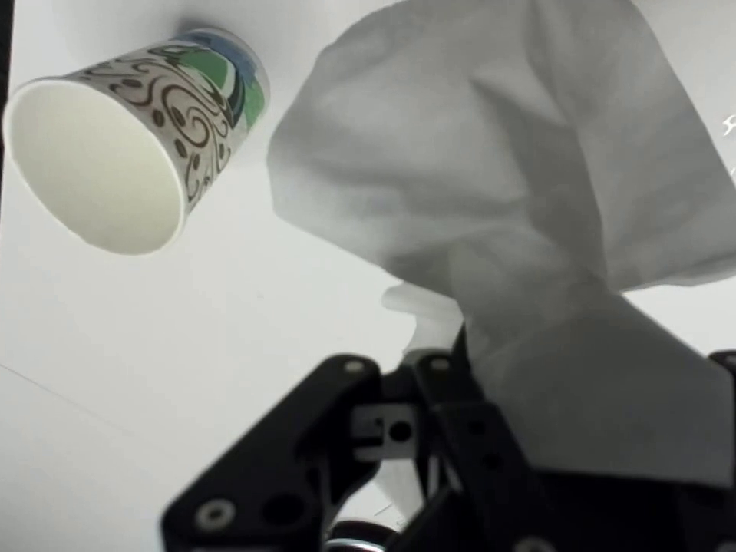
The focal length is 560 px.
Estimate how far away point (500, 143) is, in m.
0.143
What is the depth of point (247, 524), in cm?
8.1
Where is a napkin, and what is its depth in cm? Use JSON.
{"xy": [493, 154], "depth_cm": 14.3}
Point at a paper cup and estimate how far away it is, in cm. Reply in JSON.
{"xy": [125, 131], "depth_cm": 23.5}
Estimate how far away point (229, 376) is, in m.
0.517
